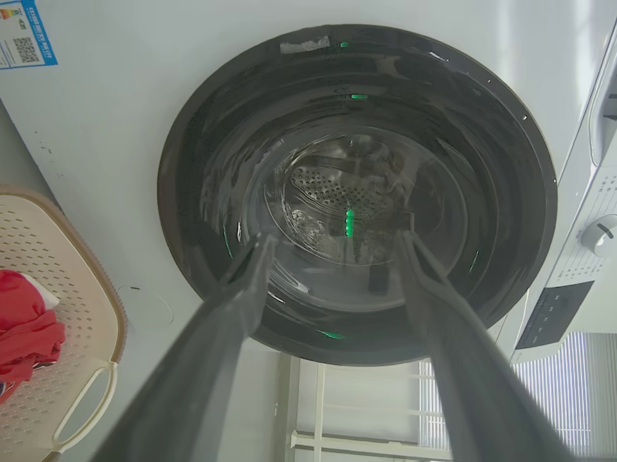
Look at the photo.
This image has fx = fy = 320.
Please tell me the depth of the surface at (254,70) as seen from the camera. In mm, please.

307 mm

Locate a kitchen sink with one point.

not found

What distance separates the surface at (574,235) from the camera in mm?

393 mm

